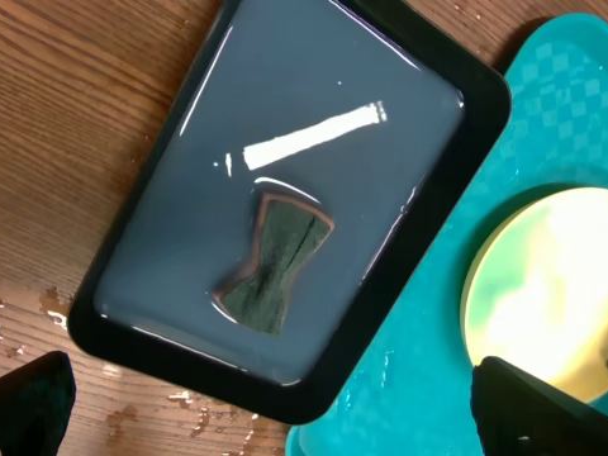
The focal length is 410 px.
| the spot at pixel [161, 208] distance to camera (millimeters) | 261 |
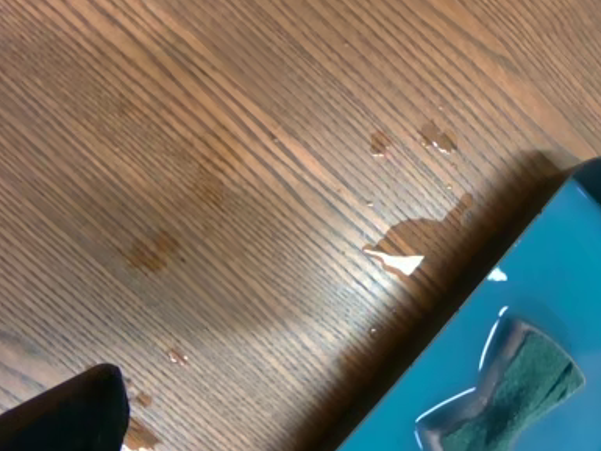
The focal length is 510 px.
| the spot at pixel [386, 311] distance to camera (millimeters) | 278 |
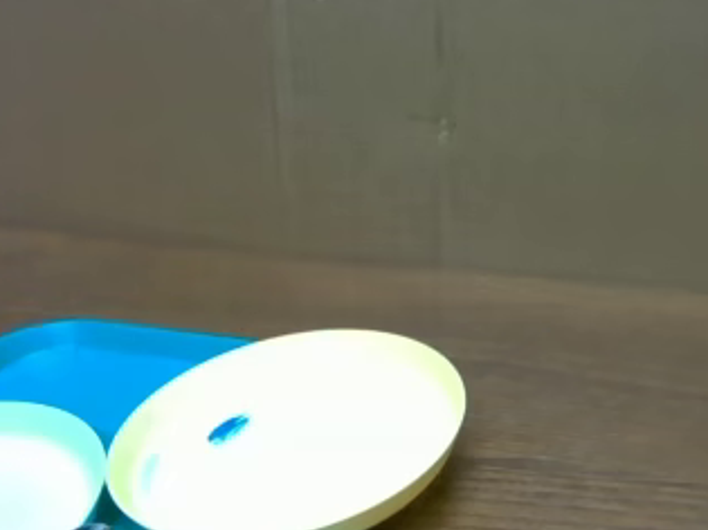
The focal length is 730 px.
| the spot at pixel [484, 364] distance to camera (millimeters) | 490 |
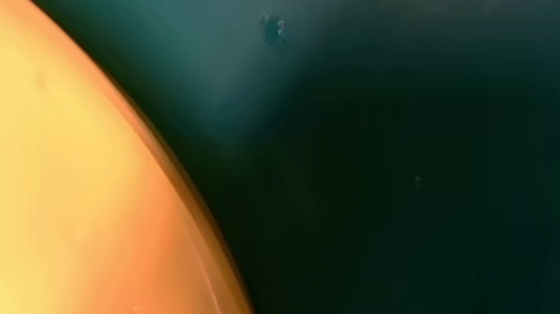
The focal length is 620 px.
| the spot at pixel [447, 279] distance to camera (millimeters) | 93 |
